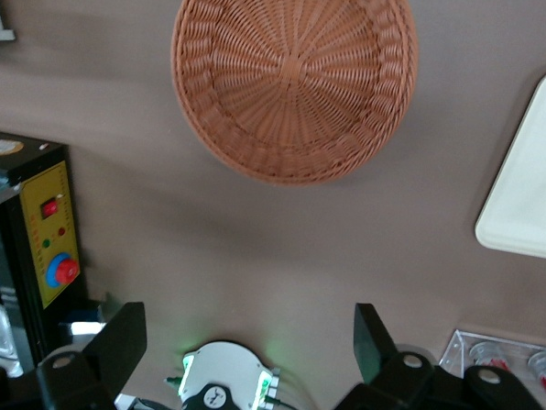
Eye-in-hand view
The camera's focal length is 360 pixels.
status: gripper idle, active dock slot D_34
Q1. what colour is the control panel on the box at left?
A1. It's yellow.

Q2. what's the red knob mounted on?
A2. the yellow panel of the black box

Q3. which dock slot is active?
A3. D_34

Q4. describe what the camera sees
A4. A round wicker basket sits on a grey surface with a black box with a yellow control panel on the left, a white object on the right, a white rounded device at the bottom and black gripper fingers at the lower edge.

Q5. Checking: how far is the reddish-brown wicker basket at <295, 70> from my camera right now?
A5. 464 mm

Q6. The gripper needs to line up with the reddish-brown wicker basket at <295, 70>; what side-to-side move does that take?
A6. Right by 35 mm

